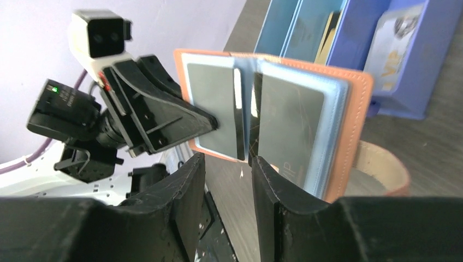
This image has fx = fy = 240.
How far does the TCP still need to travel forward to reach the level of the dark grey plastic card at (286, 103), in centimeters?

approximately 3.0 centimeters

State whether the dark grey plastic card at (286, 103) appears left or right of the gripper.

right

